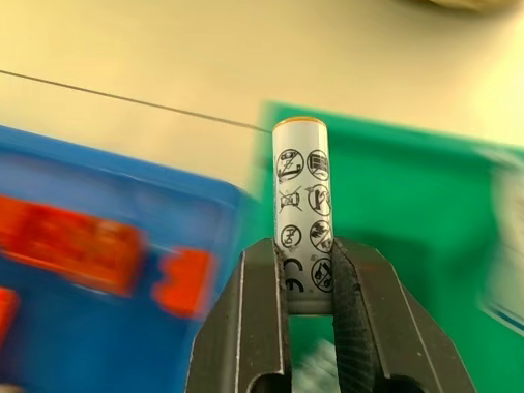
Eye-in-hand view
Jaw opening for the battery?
approximately 0.013 m

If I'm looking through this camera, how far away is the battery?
approximately 0.094 m

